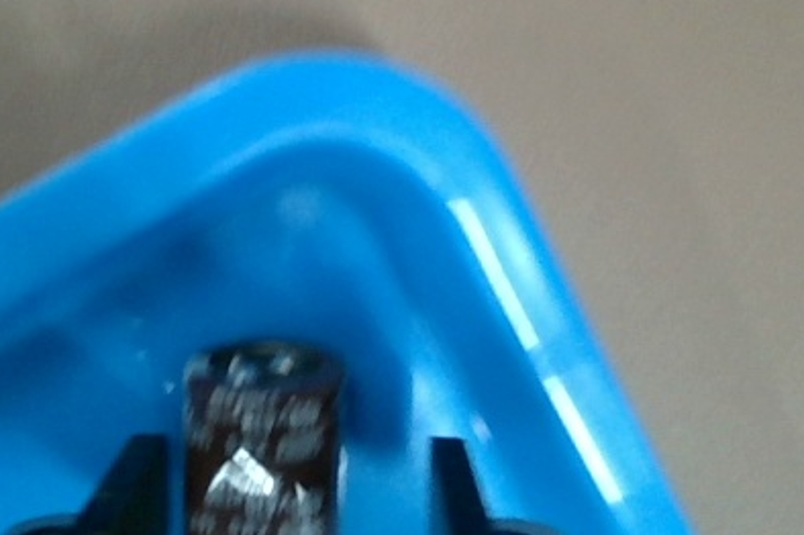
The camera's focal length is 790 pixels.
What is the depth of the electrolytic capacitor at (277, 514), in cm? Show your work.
Physical span ≈ 2.5 cm
Edge pixels: (186, 514), (335, 514)
Span in pixels = 335 − 186 = 149 px
Distance = focal length × physical span / span in pixels = 790 × 2.5 / 149 = 13.3 cm
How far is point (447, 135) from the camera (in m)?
0.122
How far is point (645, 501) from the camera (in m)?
0.141
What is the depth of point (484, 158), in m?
0.125
